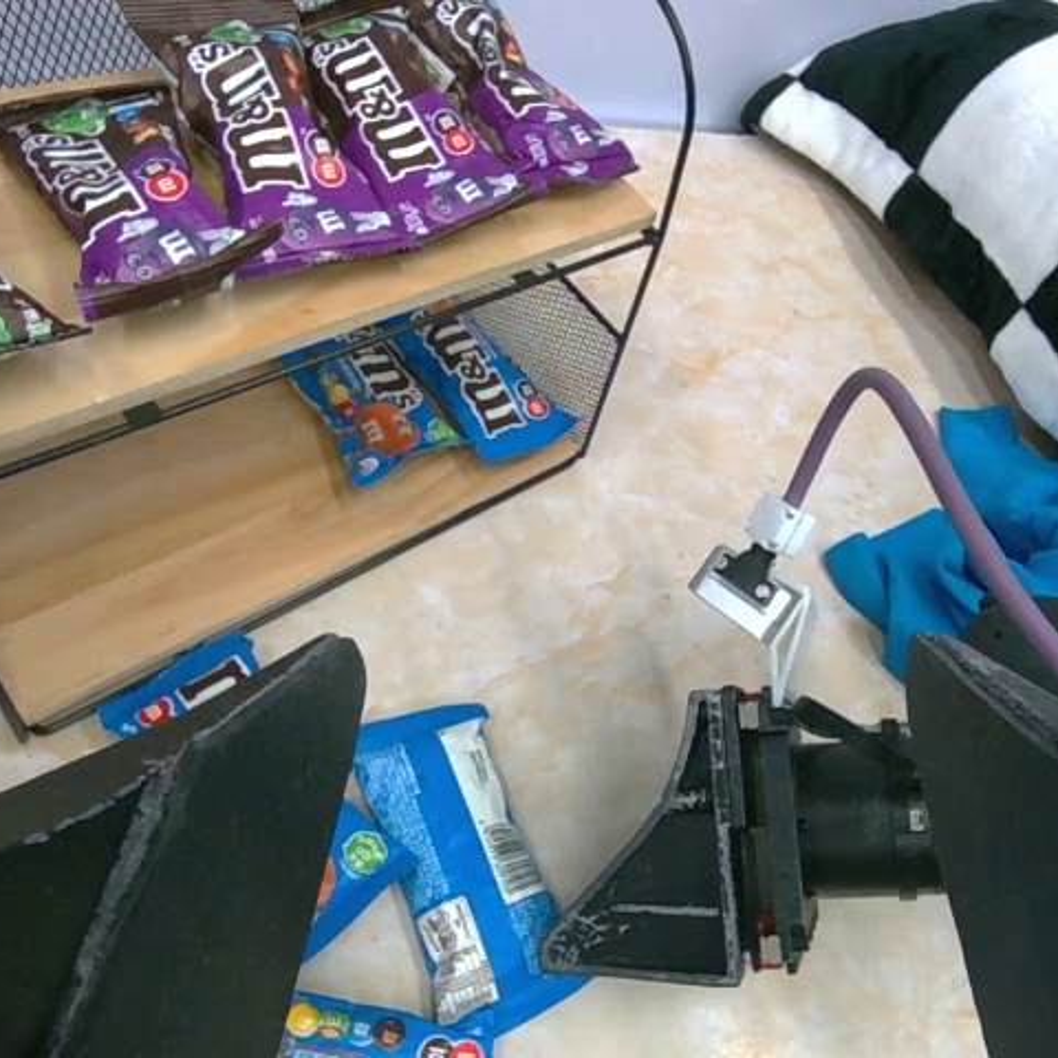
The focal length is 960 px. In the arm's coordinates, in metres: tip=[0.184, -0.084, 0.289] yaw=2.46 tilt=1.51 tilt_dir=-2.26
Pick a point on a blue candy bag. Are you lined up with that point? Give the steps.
Blue candy bag: at (483, 904)
Where the gripper would land if lowered straight down: (445, 990)
Offset right in the image ≈ 0.009 m
Offset up in the image ≈ 0.030 m
Image right, in the arm's axes = (cos(yaw), sin(yaw)) = (cos(2.46), sin(2.46)) = (-0.777, 0.630)
Image up, in the arm's axes = (-sin(yaw), cos(yaw)) = (-0.630, -0.777)
Move = offset right × image right + offset up × image up = 0.009 × (-0.777, 0.630) + 0.030 × (-0.630, -0.777) = (-0.026, -0.018) m
Goal = tip + move = (0.184, -0.084) + (-0.026, -0.018) = (0.158, -0.102) m
Length of the move = √((-0.026)² + (-0.018)²) = 0.032 m
Lined up (within 0.02 m)? 0.032 ≥ 0.02, so no
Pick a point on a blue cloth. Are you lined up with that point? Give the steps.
Blue cloth: at (907, 578)
Where the gripper would land if lowered straight down: (445, 990)
Offset right in the image ≈ 0.225 m
Offset up in the image ≈ 0.221 m
Image right, in the arm's axes = (cos(yaw), sin(yaw)) = (cos(2.46), sin(2.46)) = (-0.777, 0.630)
Image up, in the arm's axes = (-sin(yaw), cos(yaw)) = (-0.630, -0.777)
Move = offset right × image right + offset up × image up = 0.225 × (-0.777, 0.630) + 0.221 × (-0.630, -0.777) = (-0.314, -0.030) m
Goal = tip + move = (0.184, -0.084) + (-0.314, -0.030) = (-0.130, -0.114) m
Length of the move = √((-0.314)² + (-0.030)²) = 0.315 m
Lined up (within 0.02 m)? 0.315 ≥ 0.02, so no
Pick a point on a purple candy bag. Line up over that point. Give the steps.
Purple candy bag: at (444, 181)
Where the gripper would land if lowered straight down: (445, 990)
Offset right in the image ≈ -0.051 m
Offset up in the image ≈ 0.238 m
Image right, in the arm's axes = (cos(yaw), sin(yaw)) = (cos(2.46), sin(2.46)) = (-0.777, 0.630)
Image up, in the arm's axes = (-sin(yaw), cos(yaw)) = (-0.630, -0.777)
Move = offset right × image right + offset up × image up = -0.051 × (-0.777, 0.630) + 0.238 × (-0.630, -0.777) = (-0.110, -0.217) m
Goal = tip + move = (0.184, -0.084) + (-0.110, -0.217) = (0.074, -0.301) m
Length of the move = √((-0.110)² + (-0.217)²) = 0.243 m
Lined up already (within 0.02 m)? 0.243 ≥ 0.02, so no
